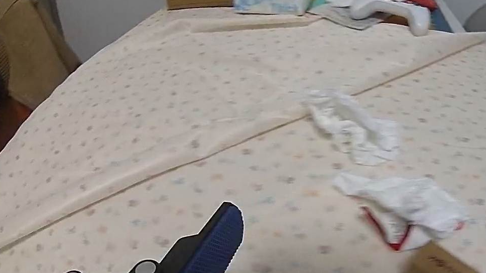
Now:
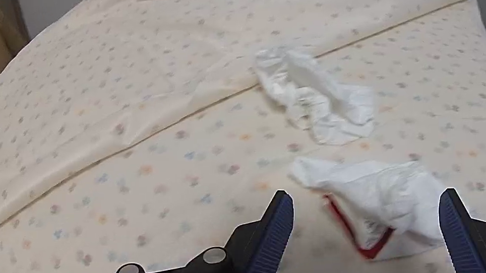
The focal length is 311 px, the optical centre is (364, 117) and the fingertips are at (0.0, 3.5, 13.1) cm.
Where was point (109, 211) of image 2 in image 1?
[185, 206]
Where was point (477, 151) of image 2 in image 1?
[479, 174]
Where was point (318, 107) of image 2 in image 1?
[357, 136]
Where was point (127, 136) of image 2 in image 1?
[200, 149]
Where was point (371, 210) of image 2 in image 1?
[395, 210]
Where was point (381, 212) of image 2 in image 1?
[402, 211]
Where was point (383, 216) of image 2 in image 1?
[404, 214]
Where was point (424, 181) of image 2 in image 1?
[435, 193]
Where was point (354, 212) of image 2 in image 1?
[382, 214]
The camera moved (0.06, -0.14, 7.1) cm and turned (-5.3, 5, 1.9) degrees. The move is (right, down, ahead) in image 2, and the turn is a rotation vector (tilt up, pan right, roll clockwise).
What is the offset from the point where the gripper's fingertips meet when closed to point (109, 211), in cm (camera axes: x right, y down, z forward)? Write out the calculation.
In image 1: (185, 206)
Lens distortion: too large to triangulate
Estimated depth: about 14.9 cm
Right of the camera: about -17.2 cm
Down from the camera: about 6.4 cm
From the fingertips = (right, down, depth) - fingertips = (-17.2, 6.4, 14.9) - (0.0, 3.5, 13.1) = (-17.2, 2.9, 1.8) cm
If I closed now, would that point be between the fingertips? no
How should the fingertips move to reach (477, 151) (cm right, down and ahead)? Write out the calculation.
In image 1: (479, 174)
Lens distortion: too large to triangulate
Estimated depth: about 25.1 cm
Right of the camera: about 9.6 cm
Down from the camera: about 2.9 cm
From the fingertips = (right, down, depth) - fingertips = (9.6, 2.9, 25.1) - (0.0, 3.5, 13.1) = (9.6, -0.6, 12.0) cm
If I closed now, would that point be between the fingertips? no
